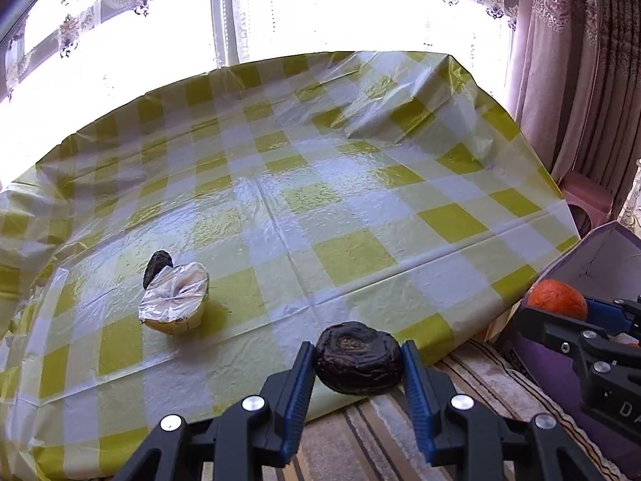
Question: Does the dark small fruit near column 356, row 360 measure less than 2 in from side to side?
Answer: yes

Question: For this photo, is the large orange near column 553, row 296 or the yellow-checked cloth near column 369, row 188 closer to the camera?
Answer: large orange

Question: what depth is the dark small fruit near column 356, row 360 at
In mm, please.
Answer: 106

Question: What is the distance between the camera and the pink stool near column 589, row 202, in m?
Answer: 0.87

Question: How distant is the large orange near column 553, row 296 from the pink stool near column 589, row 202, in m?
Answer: 1.19

